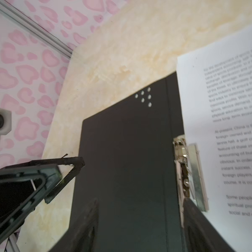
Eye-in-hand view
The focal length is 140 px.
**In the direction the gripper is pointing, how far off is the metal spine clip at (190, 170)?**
2.7 inches

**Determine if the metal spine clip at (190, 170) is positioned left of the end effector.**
no

